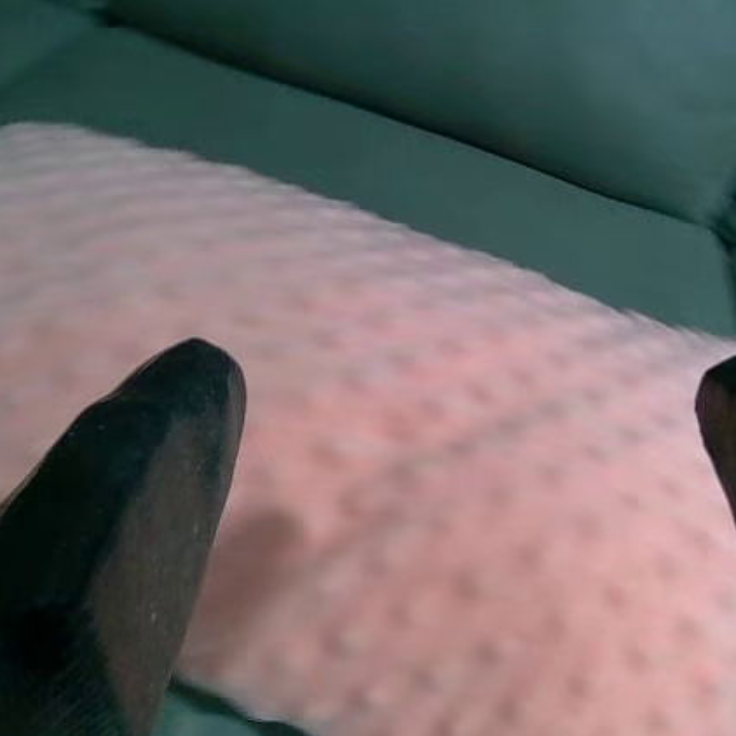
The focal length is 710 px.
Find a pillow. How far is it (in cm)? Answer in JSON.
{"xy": [382, 422], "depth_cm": 22.7}
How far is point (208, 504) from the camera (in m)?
0.091
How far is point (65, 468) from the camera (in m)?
0.067
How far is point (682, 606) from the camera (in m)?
0.230
